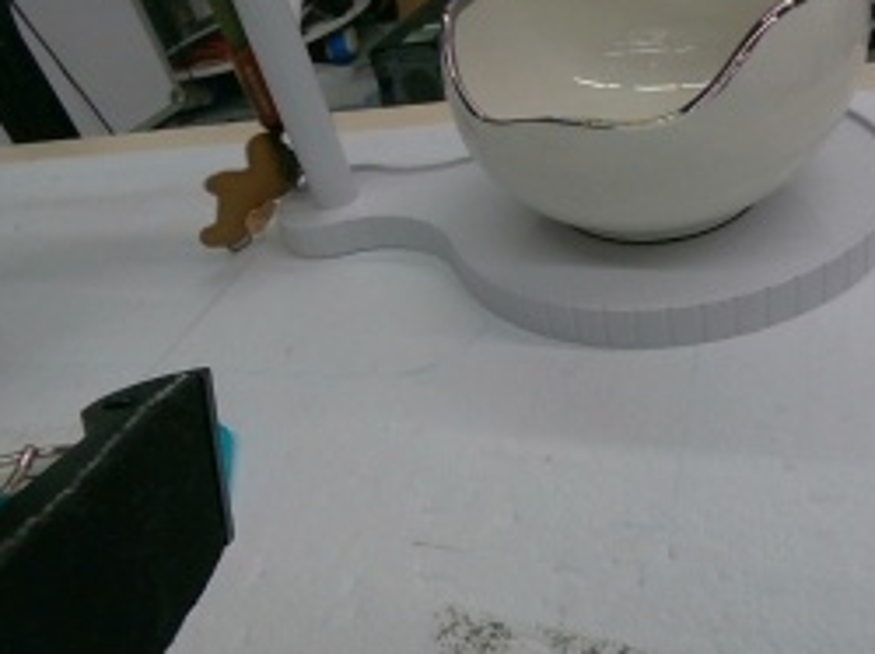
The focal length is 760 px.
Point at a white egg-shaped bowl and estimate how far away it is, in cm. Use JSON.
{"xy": [649, 64], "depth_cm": 28.7}
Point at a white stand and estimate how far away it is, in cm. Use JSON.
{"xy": [600, 292], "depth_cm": 24.6}
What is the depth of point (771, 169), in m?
0.224
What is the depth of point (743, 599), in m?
0.170
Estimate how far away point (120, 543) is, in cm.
7.4
